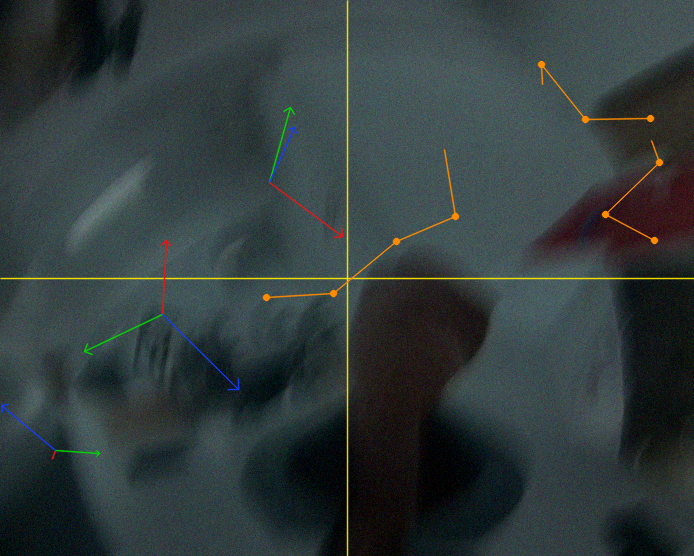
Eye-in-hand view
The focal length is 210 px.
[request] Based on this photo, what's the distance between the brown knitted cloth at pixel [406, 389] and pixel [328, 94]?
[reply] 98.9 centimetres
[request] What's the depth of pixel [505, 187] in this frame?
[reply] 75.1 centimetres
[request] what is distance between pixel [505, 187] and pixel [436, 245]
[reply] 50.5 centimetres
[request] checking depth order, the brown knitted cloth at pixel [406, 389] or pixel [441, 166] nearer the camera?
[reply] The brown knitted cloth at pixel [406, 389]
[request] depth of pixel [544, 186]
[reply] 79.8 centimetres
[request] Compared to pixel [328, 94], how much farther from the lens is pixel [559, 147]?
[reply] 18.4 centimetres
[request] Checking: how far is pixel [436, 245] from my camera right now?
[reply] 67.0 centimetres
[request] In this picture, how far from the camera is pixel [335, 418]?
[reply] 7.1 centimetres
